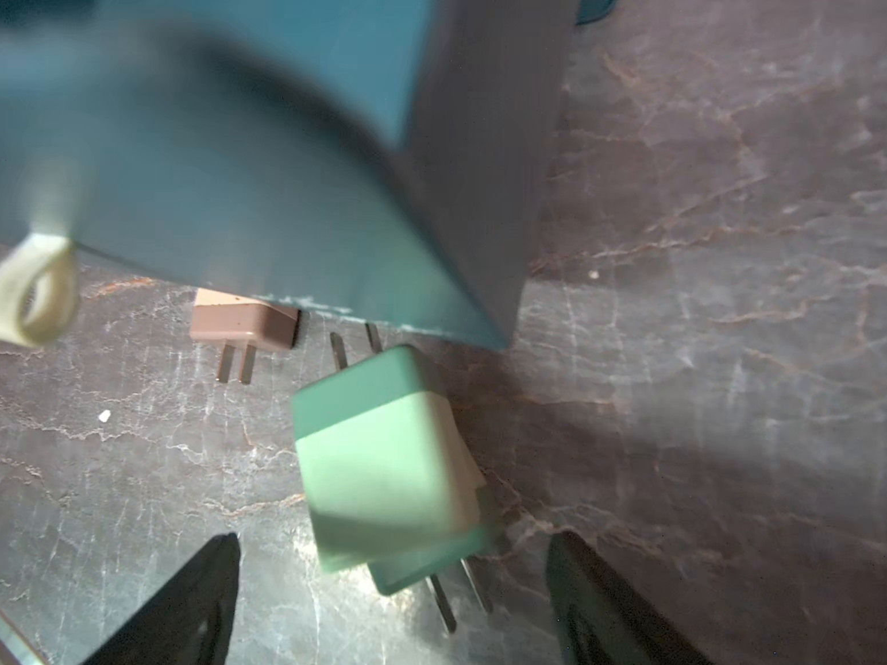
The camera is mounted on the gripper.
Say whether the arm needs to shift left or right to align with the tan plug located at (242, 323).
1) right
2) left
2
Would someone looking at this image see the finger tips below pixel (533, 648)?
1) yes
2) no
2
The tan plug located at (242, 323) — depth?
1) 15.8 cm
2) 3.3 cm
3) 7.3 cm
1
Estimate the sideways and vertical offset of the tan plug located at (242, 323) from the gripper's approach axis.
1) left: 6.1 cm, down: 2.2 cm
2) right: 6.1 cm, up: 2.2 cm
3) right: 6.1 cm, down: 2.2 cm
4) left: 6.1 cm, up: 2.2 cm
4
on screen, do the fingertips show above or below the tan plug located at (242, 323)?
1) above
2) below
2
